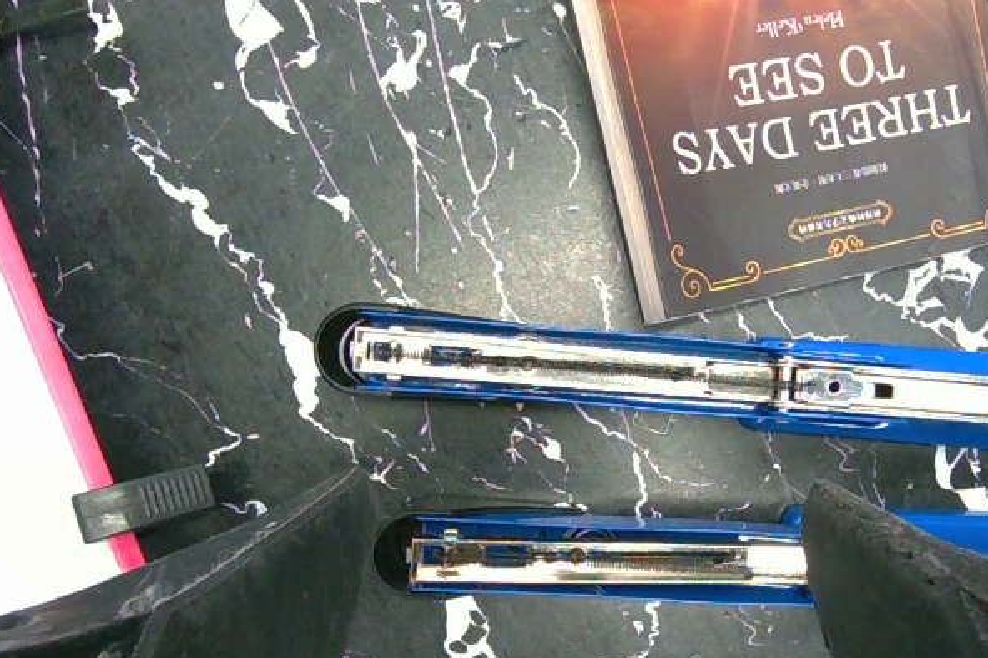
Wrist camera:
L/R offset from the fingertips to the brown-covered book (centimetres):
right: 7.1
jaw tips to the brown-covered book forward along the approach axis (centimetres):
14.5
